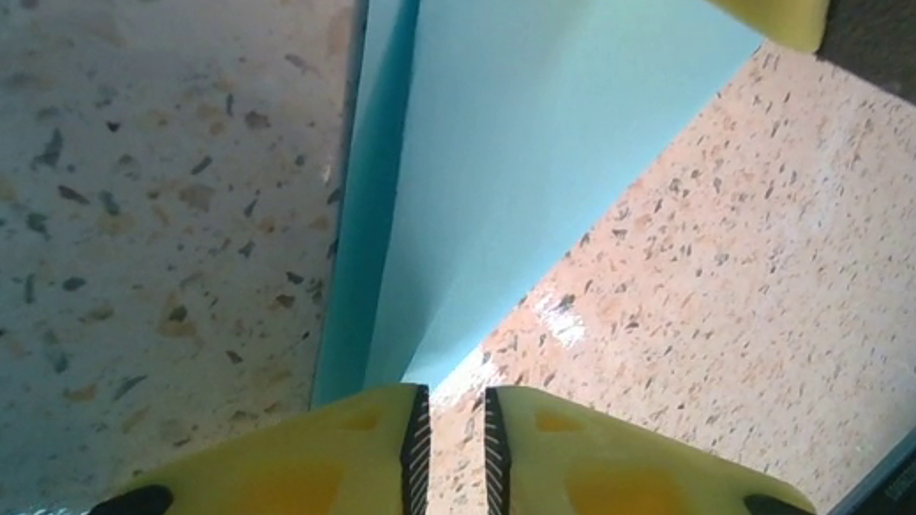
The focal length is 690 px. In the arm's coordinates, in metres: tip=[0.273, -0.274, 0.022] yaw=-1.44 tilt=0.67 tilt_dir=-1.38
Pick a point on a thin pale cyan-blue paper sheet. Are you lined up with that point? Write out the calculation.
Thin pale cyan-blue paper sheet: at (556, 59)
Going straight down, the gripper lands at: (407, 366)
Error right in the picture ≈ 0.027 m
Error up in the picture ≈ 0.042 m
Picture right, in the arm's axes = (cos(yaw), sin(yaw)) = (cos(-1.44), sin(-1.44)) = (0.130, -0.991)
Picture up, in the arm's axes = (-sin(yaw), cos(yaw)) = (0.991, 0.130)
Move = error right * picture right + error up * picture up = 0.027 * (0.130, -0.991) + 0.042 * (0.991, 0.130) = (0.045, -0.021) m
Target = tip + move = (0.273, -0.274) + (0.045, -0.021) = (0.318, -0.295) m
Distance to move = sqrt(0.045^2 + (-0.021)^2) = 0.050 m
Lined up (within 0.02 m)? 0.050 >= 0.02, so no
